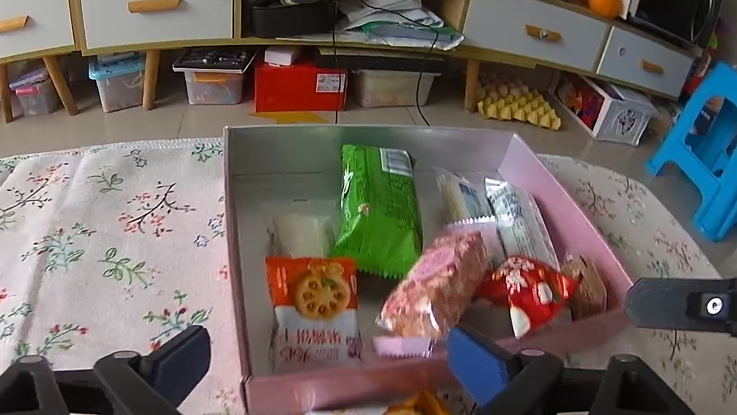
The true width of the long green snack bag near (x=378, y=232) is 48 millimeters.
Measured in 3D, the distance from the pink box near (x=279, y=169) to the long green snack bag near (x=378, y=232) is 116 millimeters.
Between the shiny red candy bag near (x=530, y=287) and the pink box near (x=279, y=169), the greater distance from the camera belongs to the pink box.
